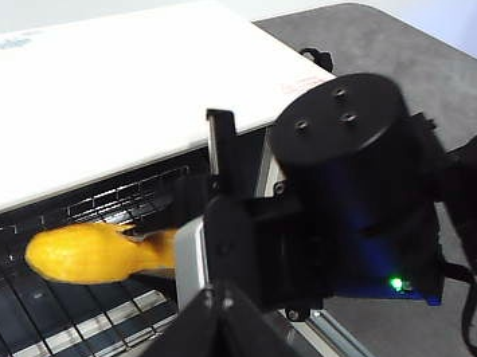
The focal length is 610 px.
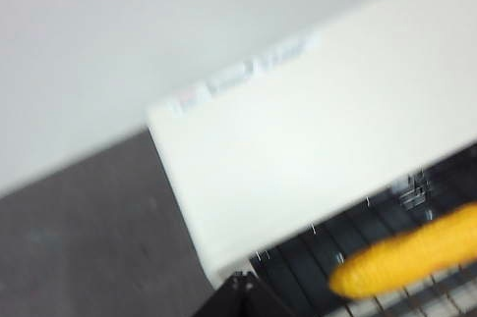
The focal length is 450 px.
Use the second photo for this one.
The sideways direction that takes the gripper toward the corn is right.
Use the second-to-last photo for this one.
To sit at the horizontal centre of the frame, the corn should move right.
